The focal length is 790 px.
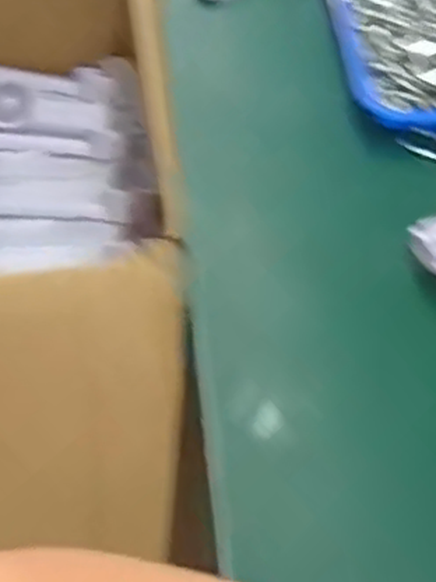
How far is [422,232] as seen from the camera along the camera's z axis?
1.682ft

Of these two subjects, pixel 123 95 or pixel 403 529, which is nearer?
pixel 403 529

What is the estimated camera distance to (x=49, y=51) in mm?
1021

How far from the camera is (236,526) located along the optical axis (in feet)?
1.895

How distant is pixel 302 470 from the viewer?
22.91 inches

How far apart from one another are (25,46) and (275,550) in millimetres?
718

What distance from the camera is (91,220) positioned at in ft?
2.554

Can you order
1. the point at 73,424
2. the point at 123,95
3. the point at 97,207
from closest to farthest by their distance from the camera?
the point at 73,424 → the point at 97,207 → the point at 123,95

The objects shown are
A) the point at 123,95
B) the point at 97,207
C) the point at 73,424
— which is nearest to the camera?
the point at 73,424

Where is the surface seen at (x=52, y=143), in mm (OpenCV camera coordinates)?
(-178, -160, 853)

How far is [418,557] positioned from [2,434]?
0.297 metres

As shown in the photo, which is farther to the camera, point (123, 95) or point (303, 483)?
point (123, 95)

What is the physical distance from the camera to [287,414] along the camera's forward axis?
0.585 meters

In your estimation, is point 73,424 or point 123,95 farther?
point 123,95

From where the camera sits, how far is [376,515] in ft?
1.868

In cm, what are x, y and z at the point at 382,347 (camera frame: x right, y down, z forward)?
(12.2, 4.2, 57.9)

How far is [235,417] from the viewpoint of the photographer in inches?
22.95

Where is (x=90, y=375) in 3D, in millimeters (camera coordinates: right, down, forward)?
(-86, 57, 552)

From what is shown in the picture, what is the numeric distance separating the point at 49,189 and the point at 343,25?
0.343 meters

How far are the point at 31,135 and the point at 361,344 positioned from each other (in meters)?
0.469

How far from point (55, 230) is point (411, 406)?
1.279 feet

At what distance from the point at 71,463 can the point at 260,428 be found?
13.4cm

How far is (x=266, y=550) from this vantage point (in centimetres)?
57.4
